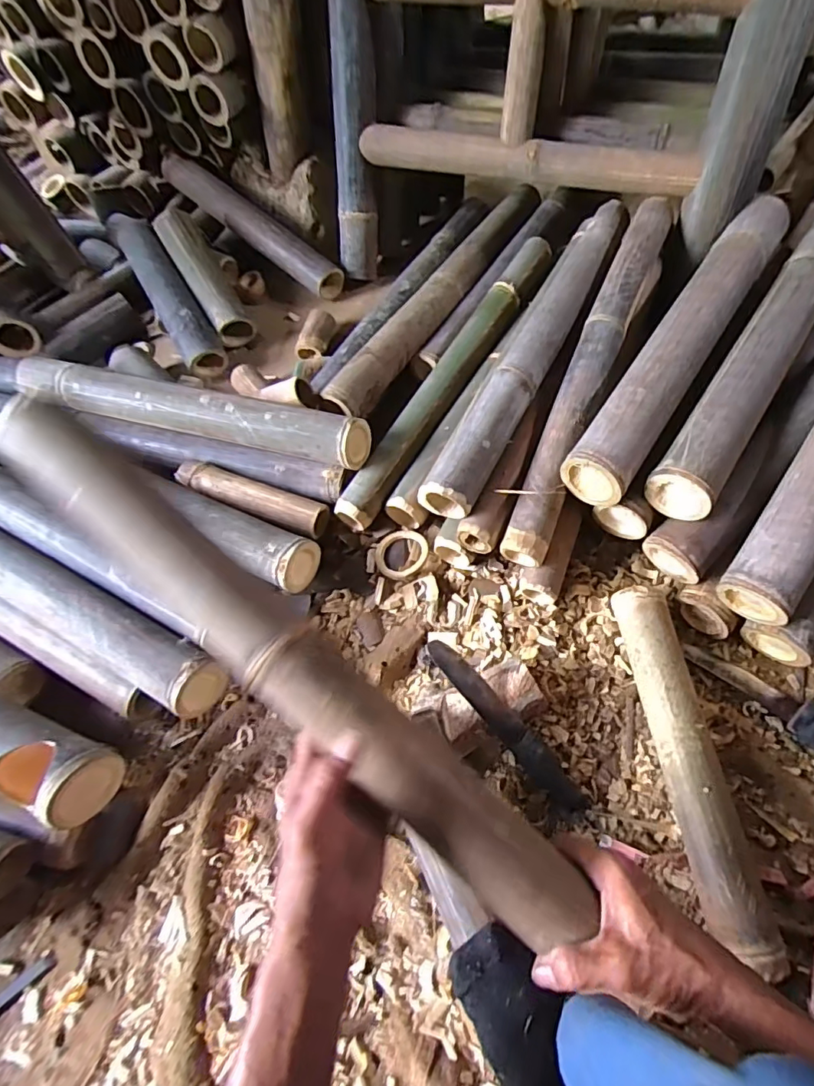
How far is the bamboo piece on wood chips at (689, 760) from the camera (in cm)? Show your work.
Edges: (631, 589), (767, 981)
Physical size ≈ 48.8 cm
Size in the image = √((767 - 631)² + (981 - 589)²) = 415 px
Focal length ≈ 510 px
Depth = focal length · physical size / size in the image = 510 · 48.8 / 415 = 60.0 cm
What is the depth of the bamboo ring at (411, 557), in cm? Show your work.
Edges: (373, 554), (429, 554)
Physical size ≈ 8.3 cm
Size in the image = 429 - 373 = 56 px
Depth = focal length · physical size / size in the image = 510 · 8.3 / 56 = 75.6 cm
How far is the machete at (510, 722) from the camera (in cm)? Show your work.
Edges: (437, 640), (578, 813)
Physical size ≈ 26.6 cm
Size in the image = √((578 - 437)² + (813 - 640)²) = 223 px
Depth = focal length · physical size / size in the image = 510 · 26.6 / 223 = 60.8 cm
